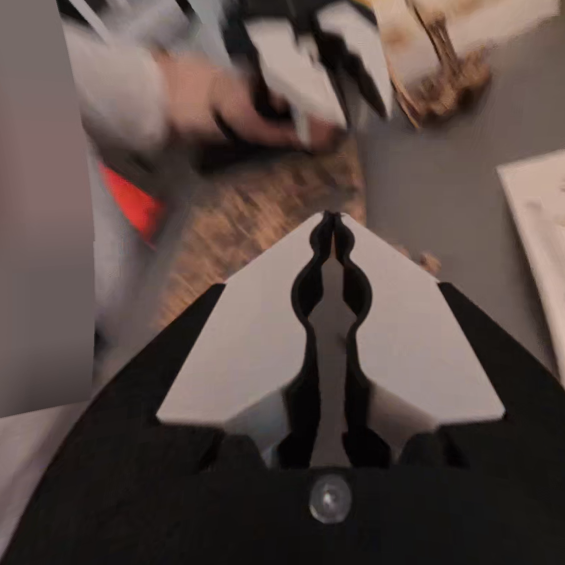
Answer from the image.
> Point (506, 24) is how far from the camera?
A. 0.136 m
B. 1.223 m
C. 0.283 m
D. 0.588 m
C
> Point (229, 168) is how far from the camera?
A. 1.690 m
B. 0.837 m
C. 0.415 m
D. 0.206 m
C
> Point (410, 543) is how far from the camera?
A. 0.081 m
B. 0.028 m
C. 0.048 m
C
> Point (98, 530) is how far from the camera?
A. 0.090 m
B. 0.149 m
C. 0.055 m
C
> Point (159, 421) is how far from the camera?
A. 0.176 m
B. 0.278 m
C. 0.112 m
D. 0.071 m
D
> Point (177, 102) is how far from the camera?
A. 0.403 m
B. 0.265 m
A
